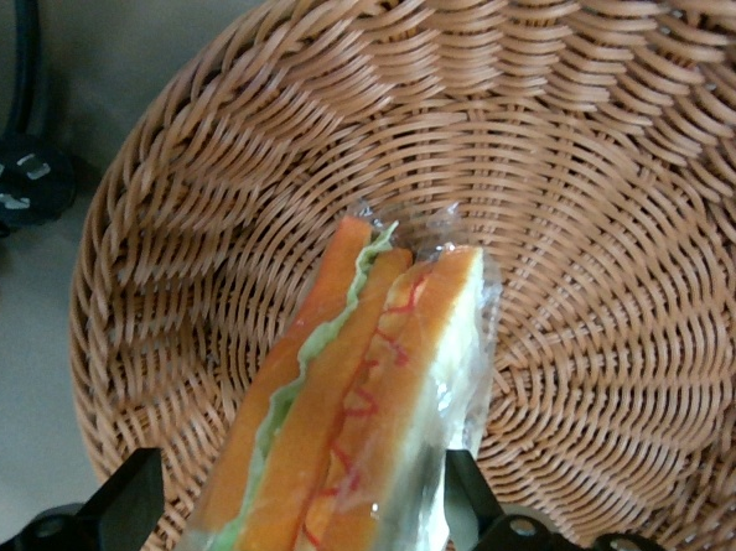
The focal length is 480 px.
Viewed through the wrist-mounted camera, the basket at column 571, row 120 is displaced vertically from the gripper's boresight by 11.5 cm up.
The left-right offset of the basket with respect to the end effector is 9.4 cm to the right.
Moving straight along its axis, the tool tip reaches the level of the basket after 2.7 cm.
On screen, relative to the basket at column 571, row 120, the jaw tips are lower.
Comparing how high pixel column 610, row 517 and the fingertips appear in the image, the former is lower.
